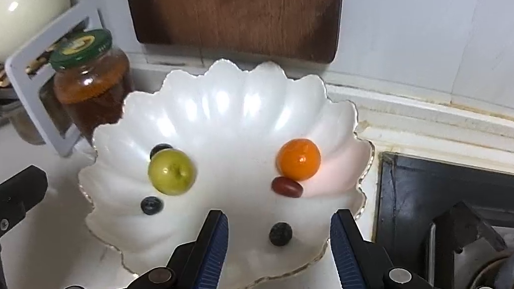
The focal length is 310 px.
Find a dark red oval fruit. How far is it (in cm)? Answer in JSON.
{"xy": [287, 187], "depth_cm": 29.8}
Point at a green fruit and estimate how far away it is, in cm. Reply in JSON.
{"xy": [172, 174], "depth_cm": 28.2}
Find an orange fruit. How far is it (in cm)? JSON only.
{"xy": [298, 160], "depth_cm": 29.8}
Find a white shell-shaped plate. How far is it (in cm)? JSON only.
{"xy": [225, 102], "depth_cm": 38.0}
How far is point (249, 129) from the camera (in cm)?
37.5
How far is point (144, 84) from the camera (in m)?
0.45
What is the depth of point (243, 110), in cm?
38.2
